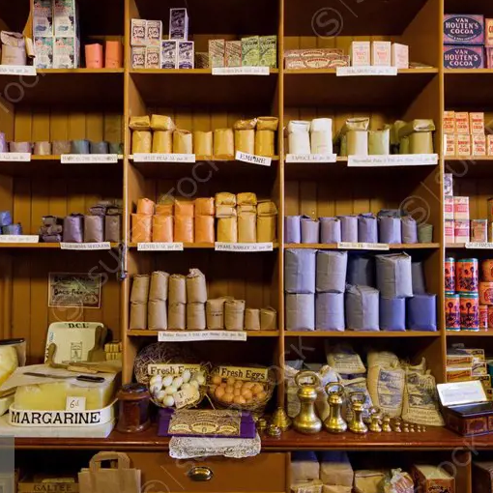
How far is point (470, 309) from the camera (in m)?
1.818
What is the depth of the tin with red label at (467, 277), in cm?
183.1
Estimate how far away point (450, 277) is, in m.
1.840
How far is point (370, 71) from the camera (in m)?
1.772
